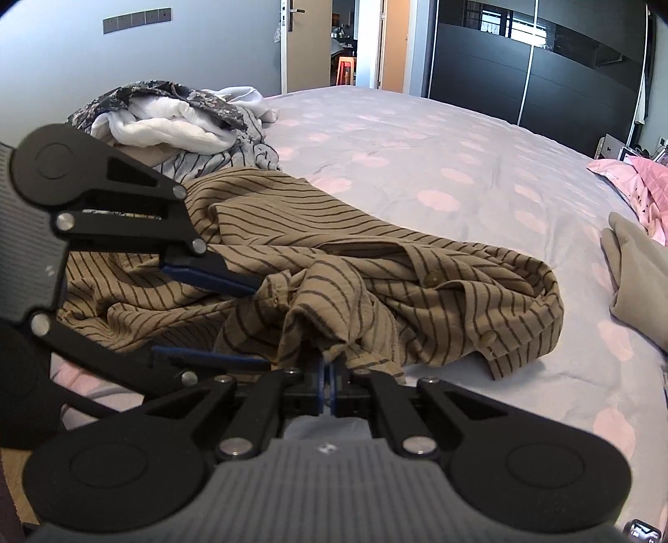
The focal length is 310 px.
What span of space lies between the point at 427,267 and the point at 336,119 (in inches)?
29.67

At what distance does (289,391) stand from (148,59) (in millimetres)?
1854

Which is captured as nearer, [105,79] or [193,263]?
[193,263]

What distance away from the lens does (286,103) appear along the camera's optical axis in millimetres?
1003

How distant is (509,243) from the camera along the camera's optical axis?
1.302 ft

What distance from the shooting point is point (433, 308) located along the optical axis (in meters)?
0.215

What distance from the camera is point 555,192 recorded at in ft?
1.866

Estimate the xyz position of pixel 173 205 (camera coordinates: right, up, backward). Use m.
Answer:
(-0.067, 0.033, -0.116)

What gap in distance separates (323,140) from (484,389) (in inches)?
24.14

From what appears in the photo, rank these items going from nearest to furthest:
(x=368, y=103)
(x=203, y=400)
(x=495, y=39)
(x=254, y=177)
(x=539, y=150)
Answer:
(x=203, y=400), (x=254, y=177), (x=539, y=150), (x=368, y=103), (x=495, y=39)

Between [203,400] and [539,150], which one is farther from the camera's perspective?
[539,150]

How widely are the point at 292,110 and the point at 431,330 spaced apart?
3.030 ft

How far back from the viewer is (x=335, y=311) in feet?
0.414

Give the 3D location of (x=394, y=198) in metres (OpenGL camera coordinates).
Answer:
(0.095, 0.131, -0.460)

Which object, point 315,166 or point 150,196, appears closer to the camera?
point 150,196

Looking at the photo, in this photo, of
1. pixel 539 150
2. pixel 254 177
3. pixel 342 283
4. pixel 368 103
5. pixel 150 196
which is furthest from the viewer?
pixel 368 103

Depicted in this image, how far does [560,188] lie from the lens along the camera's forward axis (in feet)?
1.962

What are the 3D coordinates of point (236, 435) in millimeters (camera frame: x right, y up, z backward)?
(-21, -33, -60)

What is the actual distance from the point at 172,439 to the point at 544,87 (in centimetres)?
243.1

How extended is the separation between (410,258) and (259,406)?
0.172 meters

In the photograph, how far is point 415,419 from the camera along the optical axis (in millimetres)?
67

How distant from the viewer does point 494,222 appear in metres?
0.437

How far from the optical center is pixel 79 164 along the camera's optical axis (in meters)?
0.085
